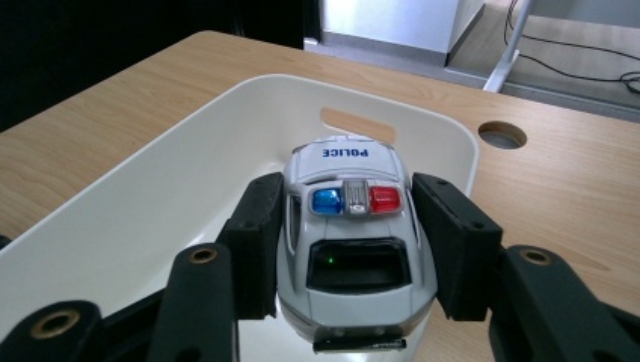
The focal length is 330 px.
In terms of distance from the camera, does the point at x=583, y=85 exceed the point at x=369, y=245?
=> yes
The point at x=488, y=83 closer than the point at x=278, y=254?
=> no
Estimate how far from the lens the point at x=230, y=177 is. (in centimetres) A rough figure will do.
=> Roughly 30 centimeters.
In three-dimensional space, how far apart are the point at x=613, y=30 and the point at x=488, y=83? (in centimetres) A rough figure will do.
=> It comes to 99 centimeters.
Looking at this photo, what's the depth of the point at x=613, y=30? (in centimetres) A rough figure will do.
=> 180 centimeters from the camera.
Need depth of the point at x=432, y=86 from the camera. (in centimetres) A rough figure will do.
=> Roughly 44 centimeters from the viewpoint.
